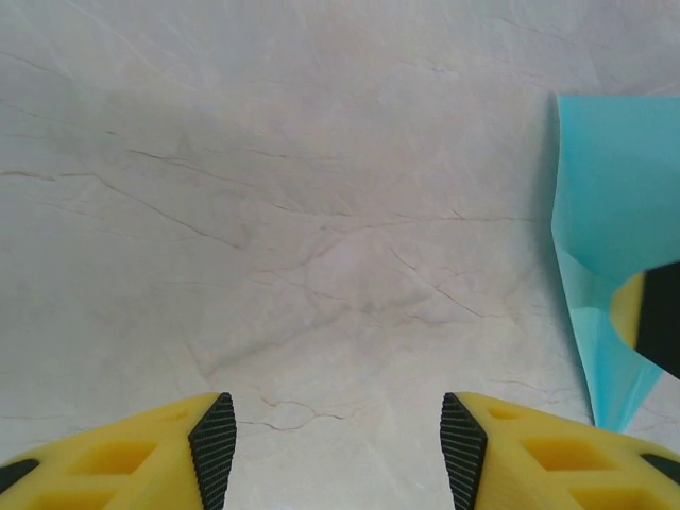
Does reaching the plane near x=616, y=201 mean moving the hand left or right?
Right
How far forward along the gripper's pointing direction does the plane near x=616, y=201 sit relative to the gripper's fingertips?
Approximately 15.5 cm
